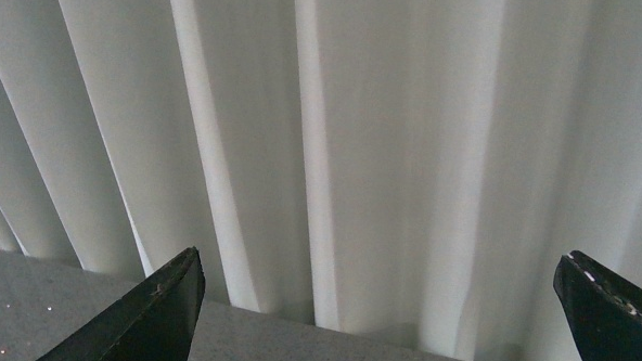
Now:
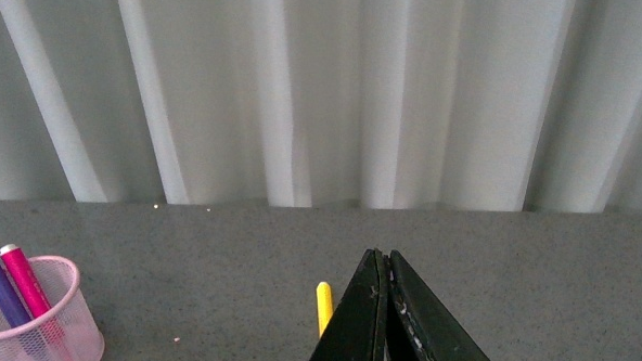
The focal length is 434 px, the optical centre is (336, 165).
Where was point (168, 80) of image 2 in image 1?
[341, 225]
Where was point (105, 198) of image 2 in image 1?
[259, 312]
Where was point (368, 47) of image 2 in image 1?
[571, 217]
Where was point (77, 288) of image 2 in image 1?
out of view
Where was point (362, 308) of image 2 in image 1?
on the gripper
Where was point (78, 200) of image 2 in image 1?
[234, 306]
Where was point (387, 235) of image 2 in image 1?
out of view
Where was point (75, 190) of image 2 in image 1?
[233, 298]
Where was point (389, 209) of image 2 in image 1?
out of view
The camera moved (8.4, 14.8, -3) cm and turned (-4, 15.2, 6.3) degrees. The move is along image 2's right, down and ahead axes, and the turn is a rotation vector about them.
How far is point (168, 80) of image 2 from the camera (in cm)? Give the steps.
Same point in image 1: (341, 225)
Lens distortion: small
Without the rotation = (341, 225) rotated by (4, -15.2, -6.3) degrees = (229, 201)
Disparity in y = 201 − 80 = 121 px
Pixels from centre = 201 − 165 = 36 px
Depth = (focal length × move down − pixels from centre × move ahead) ÷ disparity = (434 × 14.8 − 36 × (-3)) ÷ 121 = (6423.2 − (-108)) ÷ 121 = 6531.2 ÷ 121 = 54.0 cm
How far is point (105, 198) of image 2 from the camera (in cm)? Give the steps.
Same point in image 1: (259, 312)
Lens distortion: small
Without the rotation = (259, 312) rotated by (4, -15.2, -6.3) degrees = (151, 304)
Disparity in y = 304 − 198 = 106 px
Pixels from centre = 304 − 165 = 139 px
Depth = (focal length × move down − pixels from centre × move ahead) ÷ disparity = (434 × 14.8 − 139 × (-3)) ÷ 106 = (6423.2 − (-417)) ÷ 106 = 6840.2 ÷ 106 = 64.5 cm
